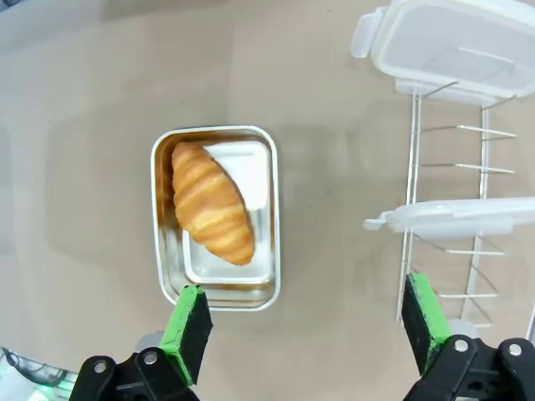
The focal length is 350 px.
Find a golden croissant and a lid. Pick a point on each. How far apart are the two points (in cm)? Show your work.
Golden croissant: at (208, 200), depth ≈ 33.5 cm
Lid: at (484, 43), depth ≈ 24.3 cm
Offset in the image plane ≈ 28.3 cm
Depth offset = 33.5 - 24.3 = 9.2 cm
Distance = √(offset in the image plane² + depth offset²) = √(28.3² + 9.2²) = 29.8 cm
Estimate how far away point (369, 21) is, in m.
0.24
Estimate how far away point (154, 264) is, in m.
0.39
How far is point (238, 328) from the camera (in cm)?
40.4
